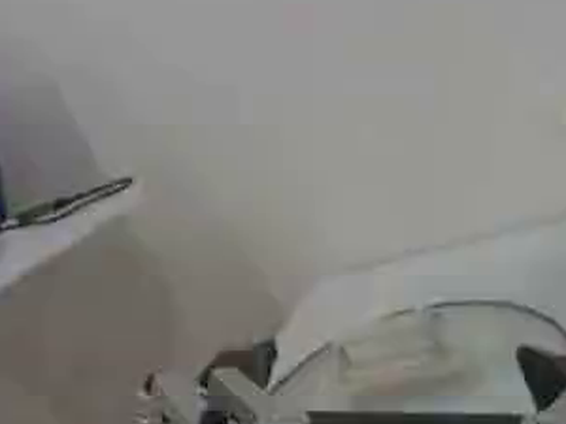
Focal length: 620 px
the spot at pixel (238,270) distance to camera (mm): 913
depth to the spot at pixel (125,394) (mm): 1071
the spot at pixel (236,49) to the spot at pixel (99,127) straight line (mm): 241
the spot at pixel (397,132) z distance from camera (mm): 762
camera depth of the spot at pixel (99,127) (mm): 909
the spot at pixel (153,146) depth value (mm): 889
